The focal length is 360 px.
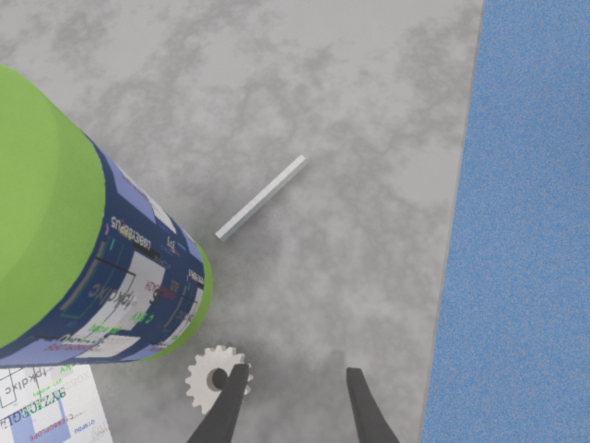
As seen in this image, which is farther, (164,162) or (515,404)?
(515,404)

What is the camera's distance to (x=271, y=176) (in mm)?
191

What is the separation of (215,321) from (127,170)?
97 mm

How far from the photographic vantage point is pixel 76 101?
0.700 feet

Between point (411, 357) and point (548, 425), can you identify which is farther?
point (548, 425)

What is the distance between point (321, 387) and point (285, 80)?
167mm

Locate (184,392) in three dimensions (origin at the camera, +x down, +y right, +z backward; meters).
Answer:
(0.075, -0.048, -0.156)

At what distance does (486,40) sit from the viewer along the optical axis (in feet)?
3.868

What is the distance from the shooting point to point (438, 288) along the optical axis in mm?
167

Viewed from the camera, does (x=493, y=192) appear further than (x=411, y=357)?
Yes

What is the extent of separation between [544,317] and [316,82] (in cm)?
94.8

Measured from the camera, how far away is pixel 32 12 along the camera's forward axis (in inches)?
9.48

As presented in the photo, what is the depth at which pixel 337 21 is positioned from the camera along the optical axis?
0.746 feet

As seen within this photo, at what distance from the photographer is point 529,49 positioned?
115.9 cm

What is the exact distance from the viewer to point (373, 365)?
6.18 inches

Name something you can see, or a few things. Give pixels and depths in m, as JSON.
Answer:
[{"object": "bottle", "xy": [85, 248], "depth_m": 0.075}, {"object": "gear", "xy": [206, 374], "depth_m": 0.150}]

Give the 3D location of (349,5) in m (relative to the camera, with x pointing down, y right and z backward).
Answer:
(-0.140, 0.036, -0.232)

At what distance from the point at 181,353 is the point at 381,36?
0.212 meters
